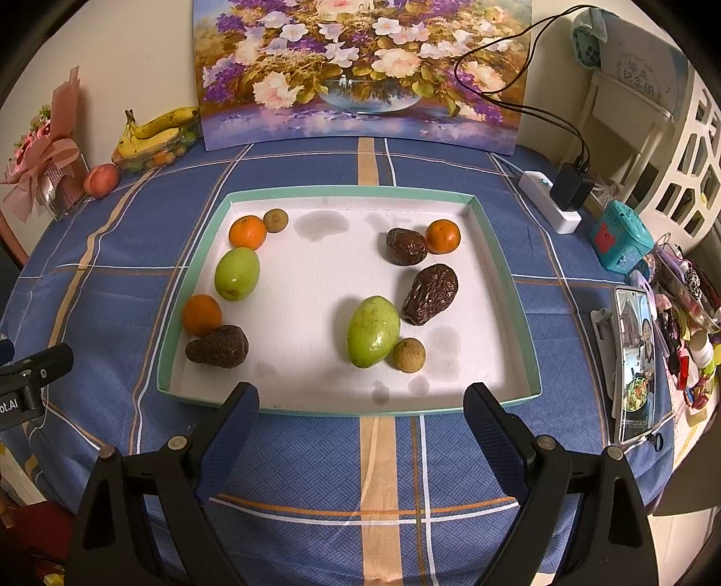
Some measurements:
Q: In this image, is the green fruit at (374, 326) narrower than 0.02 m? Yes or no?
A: no
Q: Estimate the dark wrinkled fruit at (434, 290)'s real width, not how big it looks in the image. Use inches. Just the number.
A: 1.4
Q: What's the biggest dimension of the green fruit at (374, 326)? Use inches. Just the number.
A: 2.0
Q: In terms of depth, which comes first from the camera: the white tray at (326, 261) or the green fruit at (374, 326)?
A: green fruit
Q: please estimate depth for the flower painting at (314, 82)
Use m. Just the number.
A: 0.337
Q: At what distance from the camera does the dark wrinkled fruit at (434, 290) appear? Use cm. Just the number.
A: 21.5
